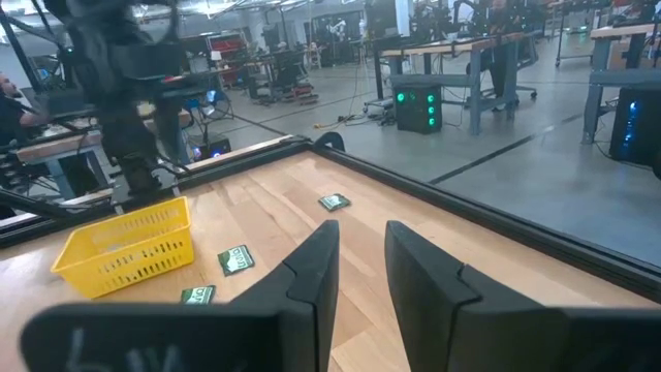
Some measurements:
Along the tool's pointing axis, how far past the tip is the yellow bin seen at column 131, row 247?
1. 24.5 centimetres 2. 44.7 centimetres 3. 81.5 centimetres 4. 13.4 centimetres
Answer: 1.
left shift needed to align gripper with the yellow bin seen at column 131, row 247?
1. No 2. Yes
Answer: 2.
